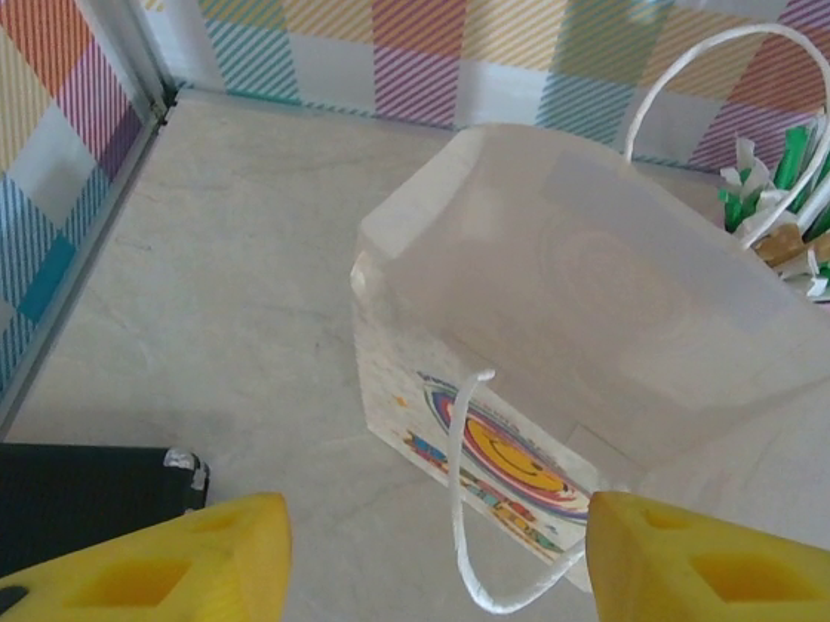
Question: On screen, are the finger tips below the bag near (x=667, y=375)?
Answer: Yes.

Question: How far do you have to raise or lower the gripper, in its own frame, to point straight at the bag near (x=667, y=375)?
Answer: You'd move 12.9 centimetres down.

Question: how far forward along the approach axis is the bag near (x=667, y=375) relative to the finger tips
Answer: 24.1 centimetres forward.

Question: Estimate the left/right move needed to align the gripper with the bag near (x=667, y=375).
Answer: About 14.8 centimetres right.

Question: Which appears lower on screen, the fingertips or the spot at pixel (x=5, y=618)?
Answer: The spot at pixel (x=5, y=618) is lower in the photo.

